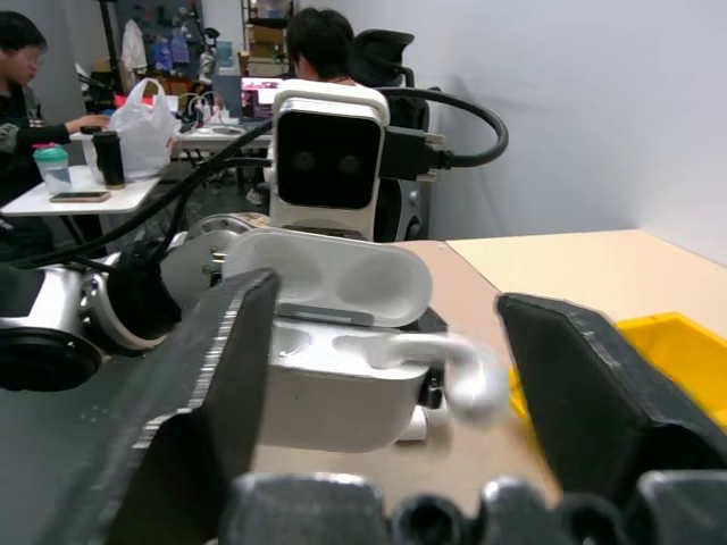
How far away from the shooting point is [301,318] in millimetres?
133

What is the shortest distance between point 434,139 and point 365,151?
40mm

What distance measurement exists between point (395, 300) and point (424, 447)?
0.222 m

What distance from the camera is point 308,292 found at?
138mm

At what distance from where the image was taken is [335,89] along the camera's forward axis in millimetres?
162

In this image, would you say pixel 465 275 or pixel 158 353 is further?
pixel 465 275

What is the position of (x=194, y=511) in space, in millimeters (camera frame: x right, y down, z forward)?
(-25, 37, 68)

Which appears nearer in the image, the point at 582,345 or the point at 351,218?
the point at 582,345

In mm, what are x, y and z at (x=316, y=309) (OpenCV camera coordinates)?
(-13, 11, 135)

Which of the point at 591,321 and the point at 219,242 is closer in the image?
the point at 591,321

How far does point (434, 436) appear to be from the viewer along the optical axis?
333mm

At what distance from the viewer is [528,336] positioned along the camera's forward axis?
0.290ft

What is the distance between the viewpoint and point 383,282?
0.461ft

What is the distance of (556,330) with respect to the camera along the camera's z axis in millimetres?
78

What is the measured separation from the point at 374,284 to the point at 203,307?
0.072 metres

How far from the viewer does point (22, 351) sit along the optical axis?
0.244 metres

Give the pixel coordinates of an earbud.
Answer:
[453, 365]

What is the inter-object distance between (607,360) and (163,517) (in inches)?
2.62
